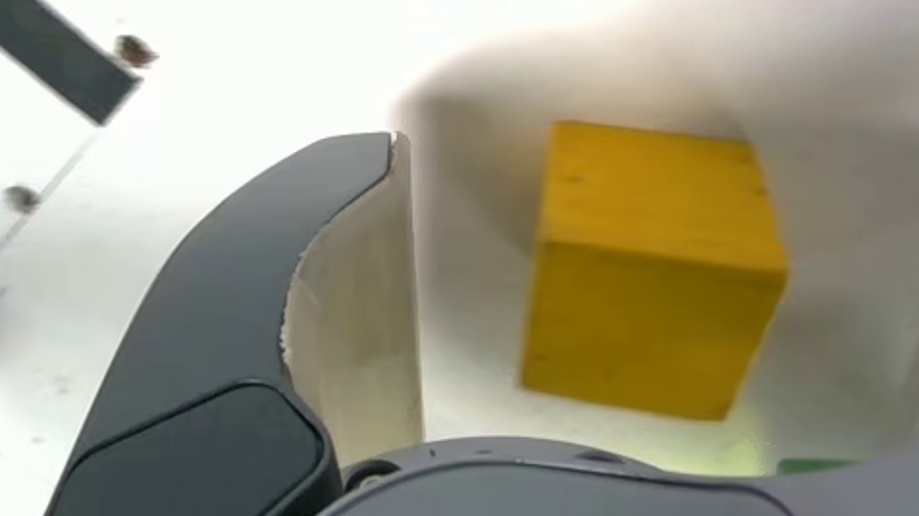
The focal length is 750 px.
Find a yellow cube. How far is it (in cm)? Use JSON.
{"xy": [661, 260], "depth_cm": 11.9}
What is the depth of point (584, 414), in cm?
20.5
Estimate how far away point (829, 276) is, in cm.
16.3
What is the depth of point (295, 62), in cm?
16.0
